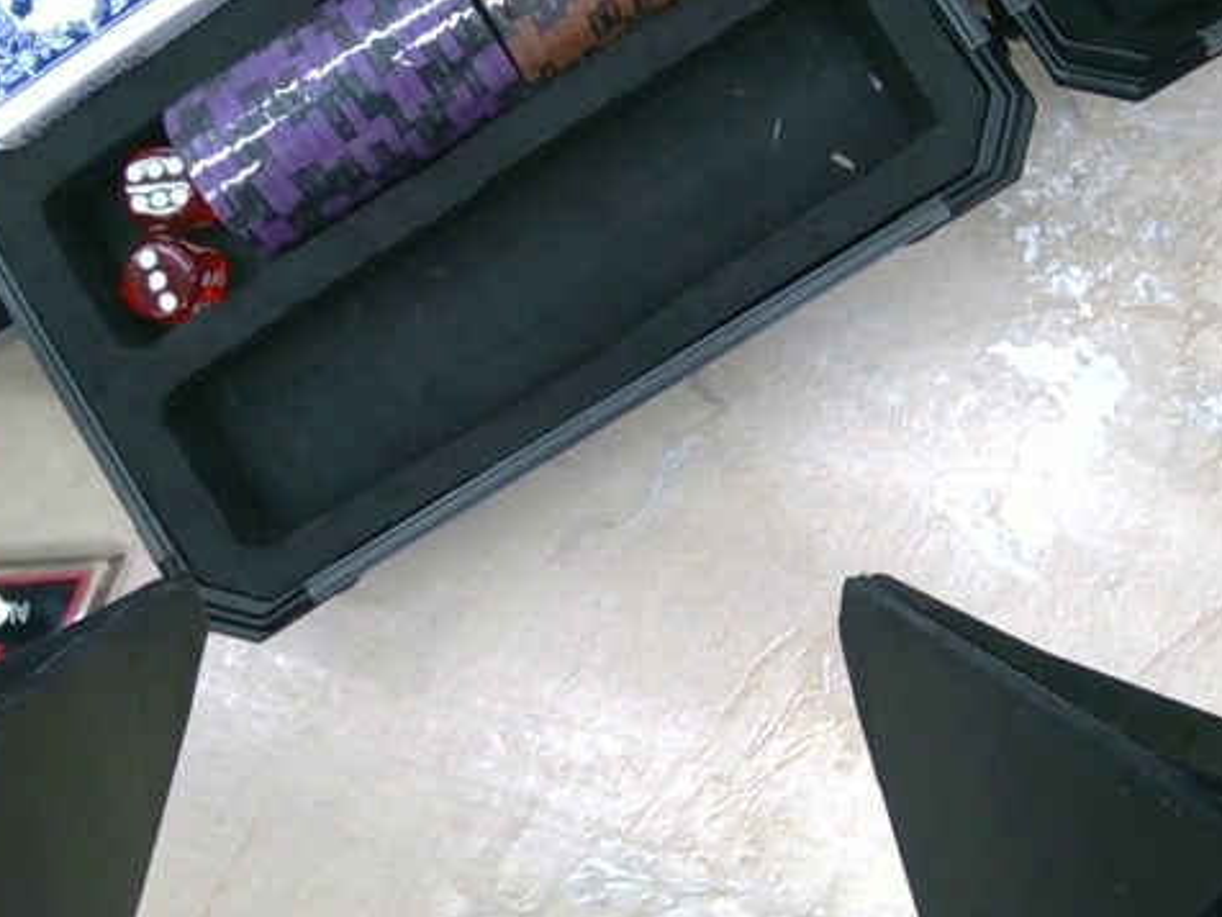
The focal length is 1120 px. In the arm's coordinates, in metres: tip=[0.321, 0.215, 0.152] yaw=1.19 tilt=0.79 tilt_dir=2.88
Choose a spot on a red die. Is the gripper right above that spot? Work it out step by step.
Red die: pixel (175, 288)
Spot straight below the gripper: (592, 486)
Error right in the picture ≈ -0.088 m
Error up in the picture ≈ 0.048 m
Picture right, in the arm's axes = (cos(yaw), sin(yaw)) = (cos(1.19), sin(1.19)) = (0.372, 0.928)
Picture up, in the arm's axes = (-sin(yaw), cos(yaw)) = (-0.928, 0.372)
Move = error right * picture right + error up * picture up = -0.088 * (0.372, 0.928) + 0.048 * (-0.928, 0.372) = (-0.077, -0.064) m
Goal = tip + move = (0.321, 0.215) + (-0.077, -0.064) = (0.244, 0.151) m
Length of the move = sqrt((-0.077)^2 + (-0.064)^2) = 0.100 m
Lined up (within 0.02 m)? 0.100 >= 0.02, so no
